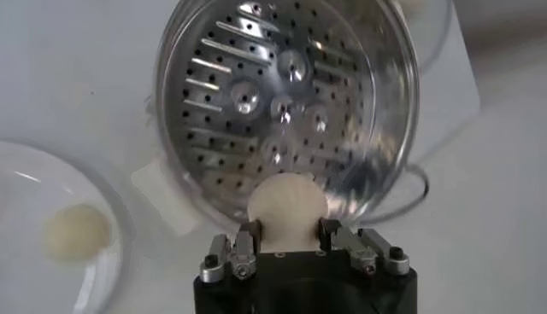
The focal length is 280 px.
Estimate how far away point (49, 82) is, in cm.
38.9
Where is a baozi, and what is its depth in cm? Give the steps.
Location: (286, 205)
Edges: (248, 212), (326, 212)
Apparent size = 326 - 248 = 78 px
Actual size: about 6.3 cm
Depth = focal length * actual size / apparent size = 280 * 6.3 / 78 = 22.6 cm
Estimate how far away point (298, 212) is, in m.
0.22
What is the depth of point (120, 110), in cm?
43.0
